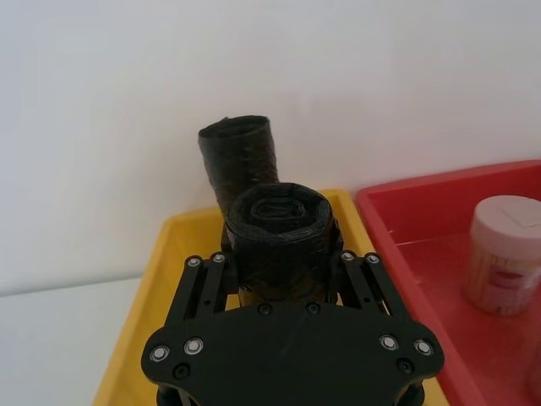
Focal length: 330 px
**Question:** Tell me the distance between the camera and the plain black roll seen at (241, 156). Measure in cm.
**Answer:** 22.2

**Question:** 20 centimetres — is the garbage bag seen at (275, 229) closer than that to the camera? Yes or no?
**Answer:** yes

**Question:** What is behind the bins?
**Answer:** There is a plain white wall behind them.

**Question:** Distance between the garbage bag seen at (275, 229) and the plain black roll seen at (241, 156) please
Measure in cm.
**Answer:** 8.0

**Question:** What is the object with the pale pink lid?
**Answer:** It is a small clear container with a label on its side.

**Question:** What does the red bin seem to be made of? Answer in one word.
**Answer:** Plastic

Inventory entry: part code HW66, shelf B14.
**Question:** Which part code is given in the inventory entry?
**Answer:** The part code is HW66.

